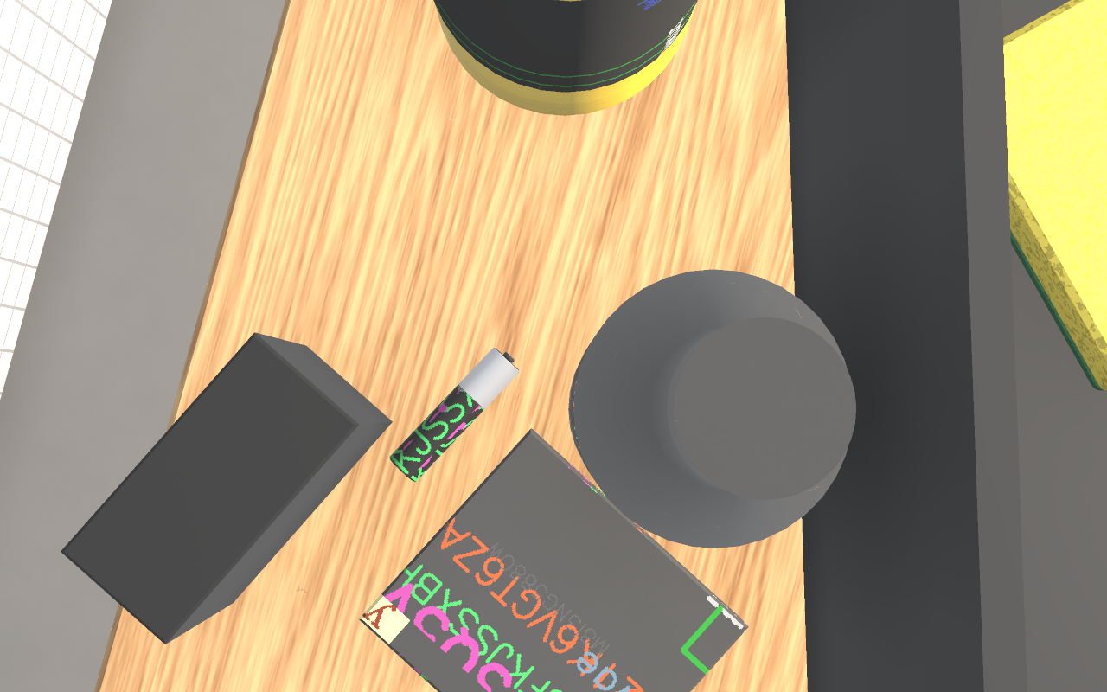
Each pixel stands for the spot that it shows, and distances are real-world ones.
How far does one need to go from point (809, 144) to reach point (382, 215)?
0.126m

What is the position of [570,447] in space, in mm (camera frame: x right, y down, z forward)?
(5, 30, 530)

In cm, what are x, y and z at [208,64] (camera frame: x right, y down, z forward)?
(-25.9, -21.1, 137.1)

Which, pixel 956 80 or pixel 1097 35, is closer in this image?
pixel 956 80

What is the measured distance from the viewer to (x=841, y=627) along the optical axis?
461 millimetres

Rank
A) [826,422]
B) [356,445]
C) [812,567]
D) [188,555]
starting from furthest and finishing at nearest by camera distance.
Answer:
[812,567] → [356,445] → [188,555] → [826,422]

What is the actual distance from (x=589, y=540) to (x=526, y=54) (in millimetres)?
138

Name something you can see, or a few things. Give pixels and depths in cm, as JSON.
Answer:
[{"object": "bottle", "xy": [713, 408], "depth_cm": 30.0}]

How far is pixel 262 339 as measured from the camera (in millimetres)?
437

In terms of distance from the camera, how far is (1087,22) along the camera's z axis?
0.503m

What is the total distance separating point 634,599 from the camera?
1.651 ft

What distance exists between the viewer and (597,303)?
532 millimetres

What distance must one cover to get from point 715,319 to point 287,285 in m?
0.205

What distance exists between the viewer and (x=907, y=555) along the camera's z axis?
373 mm

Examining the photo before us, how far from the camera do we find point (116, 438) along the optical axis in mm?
1361

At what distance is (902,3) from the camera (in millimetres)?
362

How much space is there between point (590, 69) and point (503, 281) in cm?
8.9

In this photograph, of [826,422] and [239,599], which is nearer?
[826,422]
